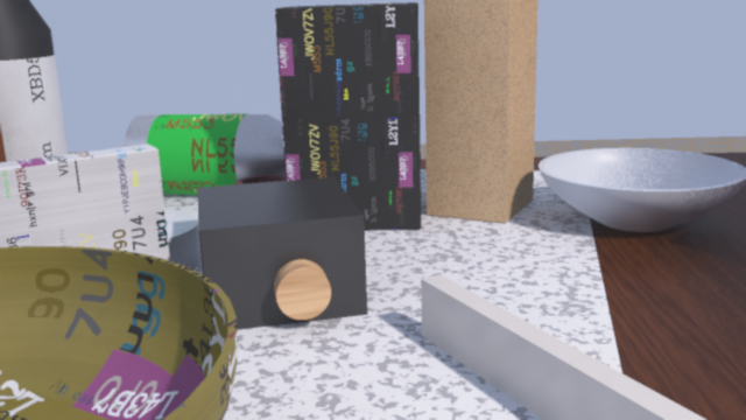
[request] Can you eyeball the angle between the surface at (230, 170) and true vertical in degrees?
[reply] 11
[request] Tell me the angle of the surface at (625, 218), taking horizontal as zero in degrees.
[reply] 36
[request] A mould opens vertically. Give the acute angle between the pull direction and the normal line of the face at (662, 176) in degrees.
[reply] 43
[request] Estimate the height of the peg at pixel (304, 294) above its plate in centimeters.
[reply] 1
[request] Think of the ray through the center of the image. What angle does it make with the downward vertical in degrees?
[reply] 74
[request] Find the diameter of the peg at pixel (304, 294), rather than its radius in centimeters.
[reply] 2
